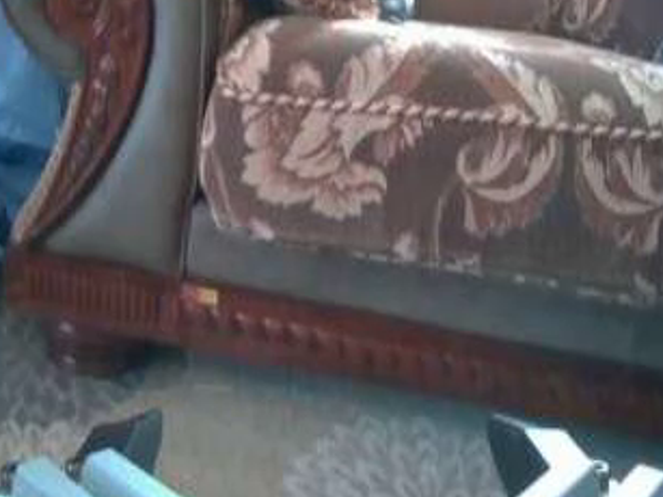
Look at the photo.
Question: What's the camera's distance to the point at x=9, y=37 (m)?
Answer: 1.241 m

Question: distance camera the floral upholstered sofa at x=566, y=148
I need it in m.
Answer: 0.918 m

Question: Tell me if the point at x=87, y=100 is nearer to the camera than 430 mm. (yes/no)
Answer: no

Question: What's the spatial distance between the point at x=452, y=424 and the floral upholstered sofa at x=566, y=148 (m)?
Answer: 0.418 m

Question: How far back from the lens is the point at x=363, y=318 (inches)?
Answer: 41.7 in

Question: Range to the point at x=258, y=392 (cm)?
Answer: 114.7 cm

